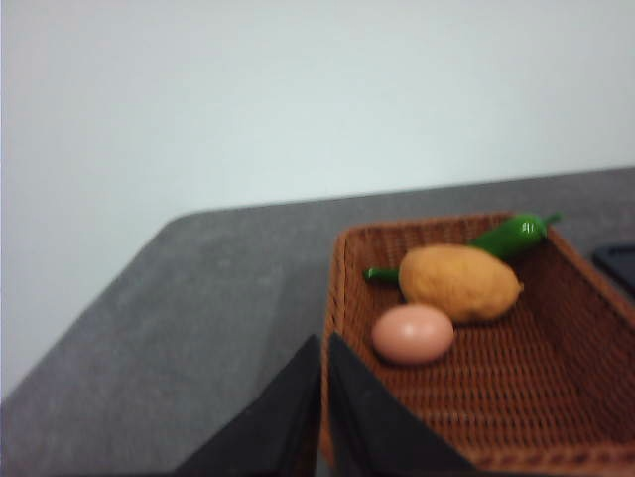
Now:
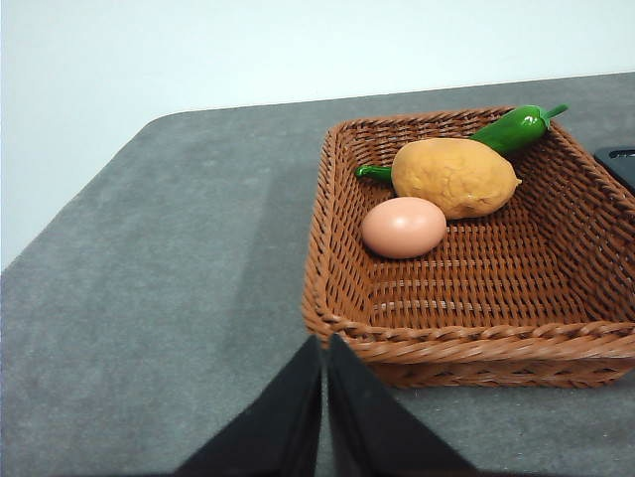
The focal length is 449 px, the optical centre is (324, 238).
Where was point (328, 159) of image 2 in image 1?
[338, 264]
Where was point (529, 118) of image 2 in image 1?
[526, 225]
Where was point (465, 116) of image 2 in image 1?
[466, 223]
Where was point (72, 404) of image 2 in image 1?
out of view
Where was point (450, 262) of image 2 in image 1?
[459, 368]
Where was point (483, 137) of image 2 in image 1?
[484, 244]
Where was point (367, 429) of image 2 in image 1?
on the gripper
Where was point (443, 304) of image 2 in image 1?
[454, 415]
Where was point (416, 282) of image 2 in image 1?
[426, 390]
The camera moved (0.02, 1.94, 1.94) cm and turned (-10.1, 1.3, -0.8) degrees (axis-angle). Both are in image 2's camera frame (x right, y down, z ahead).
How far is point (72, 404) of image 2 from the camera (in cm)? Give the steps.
Match in image 1: out of view, so can't triangulate
Estimated depth ~ 25.7 cm
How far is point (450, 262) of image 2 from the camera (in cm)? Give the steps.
Match in image 1: (459, 368)
Lens distortion: small
Without the rotation = (459, 368) rotated by (10.1, -1.3, 0.8) degrees = (442, 287)
Disparity in y = 287 - 262 = 25 px
Pixels from centre = 287 - 238 = 49 px
Depth = (focal length * move down - pixels from centre * move ahead) / disparity = (449 * 1.94 - 49 * 1.94) / 25 = (871.06 - 95.06) / 25 = 776 / 25 = 31.0 cm
